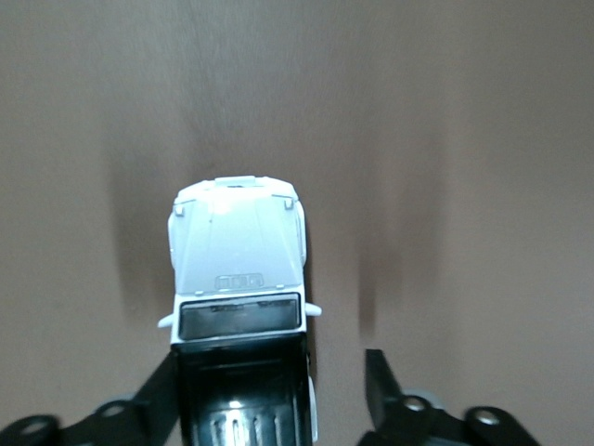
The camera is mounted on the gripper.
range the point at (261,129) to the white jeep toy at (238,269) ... 6.2 cm
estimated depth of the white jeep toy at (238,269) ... 13.5 cm
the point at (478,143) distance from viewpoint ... 16.4 cm
